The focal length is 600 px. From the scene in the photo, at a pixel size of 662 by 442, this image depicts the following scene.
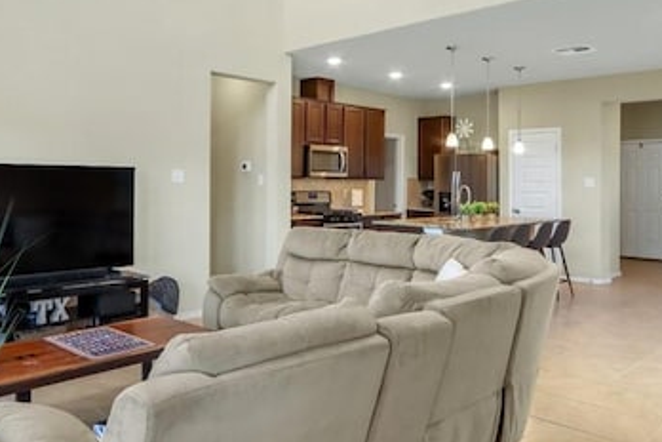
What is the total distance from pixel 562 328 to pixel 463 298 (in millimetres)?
3520

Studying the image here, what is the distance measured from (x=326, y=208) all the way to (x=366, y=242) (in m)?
3.77

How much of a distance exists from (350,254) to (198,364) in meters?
2.84

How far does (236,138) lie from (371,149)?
8.57 feet

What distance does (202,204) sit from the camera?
5537 mm

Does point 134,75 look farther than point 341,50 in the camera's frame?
No

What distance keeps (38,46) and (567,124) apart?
614cm

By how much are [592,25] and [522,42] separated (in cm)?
77

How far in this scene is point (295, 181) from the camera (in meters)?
8.07

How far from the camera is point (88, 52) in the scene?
468 centimetres

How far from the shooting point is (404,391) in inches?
72.2

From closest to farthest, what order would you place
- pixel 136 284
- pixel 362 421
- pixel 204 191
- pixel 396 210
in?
1. pixel 362 421
2. pixel 136 284
3. pixel 204 191
4. pixel 396 210

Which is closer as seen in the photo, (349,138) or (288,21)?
(288,21)

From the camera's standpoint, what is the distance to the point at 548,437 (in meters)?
3.08

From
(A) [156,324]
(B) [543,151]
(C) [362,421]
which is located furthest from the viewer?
(B) [543,151]

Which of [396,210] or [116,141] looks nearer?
[116,141]

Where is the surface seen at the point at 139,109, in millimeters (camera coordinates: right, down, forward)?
(-1599, -941, 5028)

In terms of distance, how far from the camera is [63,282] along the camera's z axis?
4373 millimetres

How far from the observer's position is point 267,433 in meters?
1.44

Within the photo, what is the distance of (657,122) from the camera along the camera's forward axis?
9.67m

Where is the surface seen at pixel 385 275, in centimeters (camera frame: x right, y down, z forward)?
(36, 34, 396)

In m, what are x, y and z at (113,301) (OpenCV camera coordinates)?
(-1.59, 0.58, 4.49)

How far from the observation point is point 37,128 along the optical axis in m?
4.47
